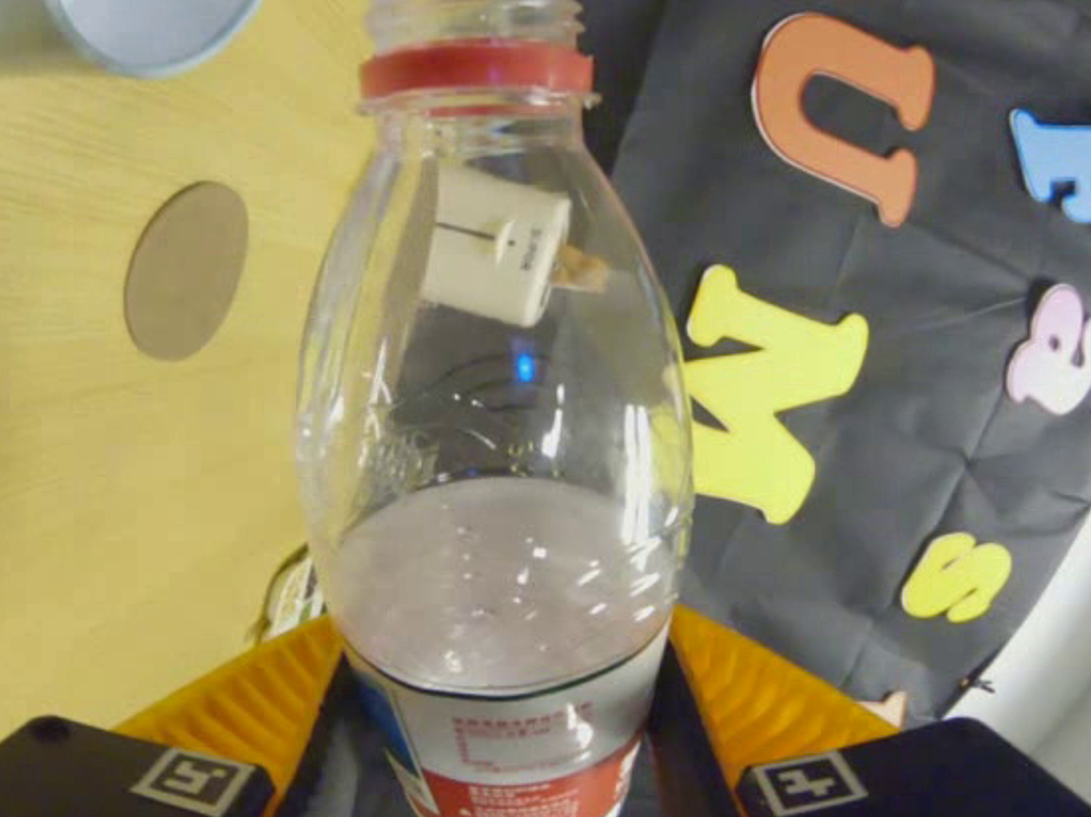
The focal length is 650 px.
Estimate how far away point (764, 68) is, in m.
0.82
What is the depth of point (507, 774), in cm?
9.7
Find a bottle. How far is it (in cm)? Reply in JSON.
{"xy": [491, 430], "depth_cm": 8.6}
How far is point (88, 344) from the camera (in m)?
0.28
